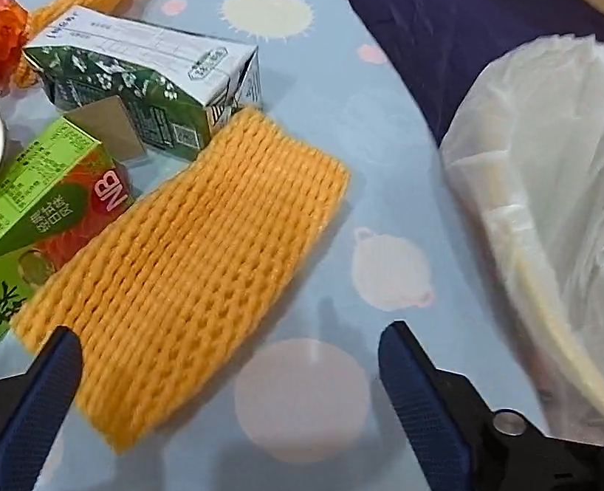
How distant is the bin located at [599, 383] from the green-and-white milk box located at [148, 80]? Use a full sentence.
The straight-line distance between the green-and-white milk box located at [148, 80] and the bin located at [599, 383] is 21.2 cm.
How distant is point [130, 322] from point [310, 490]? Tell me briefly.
The straight-line distance between point [310, 490] and point [130, 322] is 8.6 cm.
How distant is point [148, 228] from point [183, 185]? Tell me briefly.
The straight-line distance between point [183, 185] and point [148, 228] is 2.2 cm.
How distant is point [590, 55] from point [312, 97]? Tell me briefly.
The straight-line distance between point [312, 97] and point [590, 55] is 18.1 cm.
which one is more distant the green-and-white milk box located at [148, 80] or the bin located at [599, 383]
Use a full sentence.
Of the green-and-white milk box located at [148, 80] and the bin located at [599, 383], the camera is farther from the green-and-white milk box.
